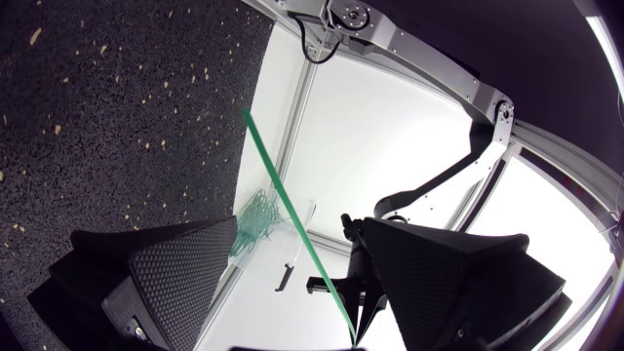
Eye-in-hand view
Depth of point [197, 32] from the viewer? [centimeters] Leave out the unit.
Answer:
16.4
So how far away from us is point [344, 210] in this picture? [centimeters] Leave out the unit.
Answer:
85.0
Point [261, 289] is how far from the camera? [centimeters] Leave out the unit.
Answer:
64.1
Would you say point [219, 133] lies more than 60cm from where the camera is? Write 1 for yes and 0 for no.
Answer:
0
